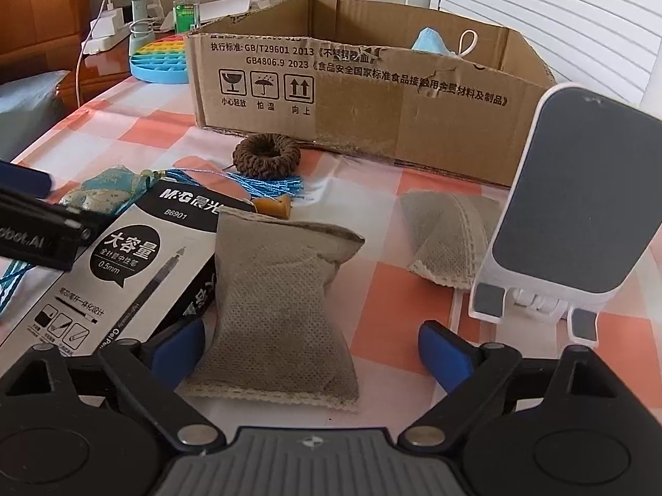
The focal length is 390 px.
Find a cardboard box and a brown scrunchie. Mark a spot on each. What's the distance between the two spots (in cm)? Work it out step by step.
Cardboard box: at (362, 97), depth ≈ 22.8 cm
Brown scrunchie: at (267, 157), depth ≈ 25.3 cm
Offset across the image ≈ 7.0 cm
Depth offset = 25.3 − 22.8 = 2.5 cm
Total distance = √(offset across the image² + depth offset²) = √(7.0² + 2.5²) = 7.4 cm
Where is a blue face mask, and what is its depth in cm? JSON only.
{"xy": [432, 41], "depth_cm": 28.7}
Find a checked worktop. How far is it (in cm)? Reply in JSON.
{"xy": [393, 309], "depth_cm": 17.1}
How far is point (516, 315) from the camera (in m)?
0.16
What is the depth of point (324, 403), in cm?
13.3
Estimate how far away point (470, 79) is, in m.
0.20
